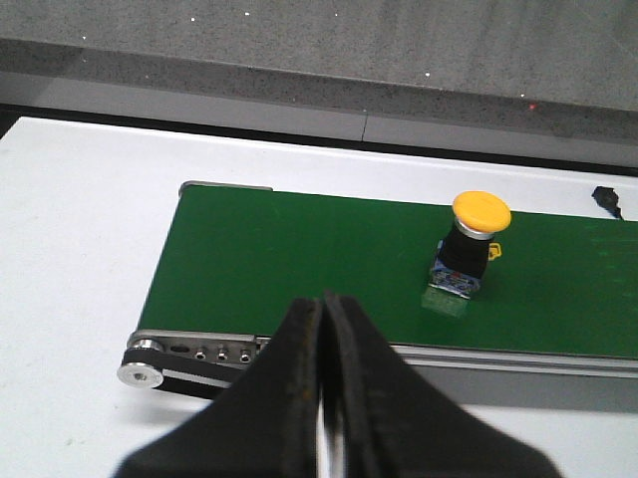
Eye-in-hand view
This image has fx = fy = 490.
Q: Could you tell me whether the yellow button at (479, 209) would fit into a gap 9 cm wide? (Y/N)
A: Y
